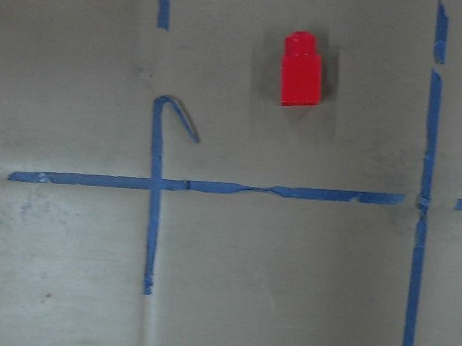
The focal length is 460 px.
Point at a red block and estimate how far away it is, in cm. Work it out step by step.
Position in the image: (300, 61)
Endpoints: (301, 31), (301, 104)
Apparent span = 104 - 31 = 73 px
Actual span: about 5.9 cm
Depth = focal length * actual span / apparent span = 460 * 5.9 / 73 = 37.2 cm
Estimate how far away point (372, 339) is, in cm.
41.9
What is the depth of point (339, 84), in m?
0.396
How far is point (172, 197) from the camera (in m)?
0.413
